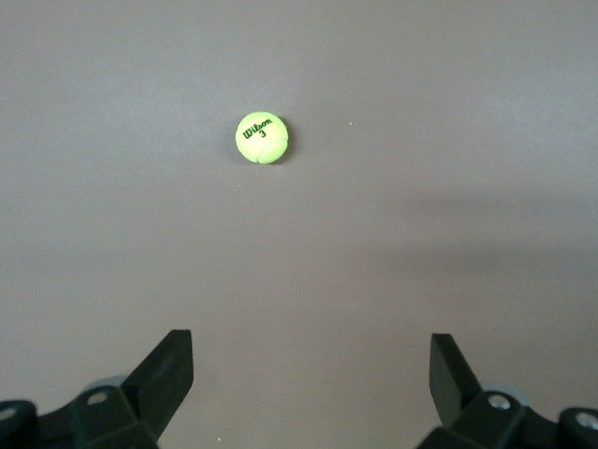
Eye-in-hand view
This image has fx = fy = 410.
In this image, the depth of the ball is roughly 51.4 cm.
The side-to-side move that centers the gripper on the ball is 8.7 cm to the left.
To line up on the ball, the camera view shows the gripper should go up.
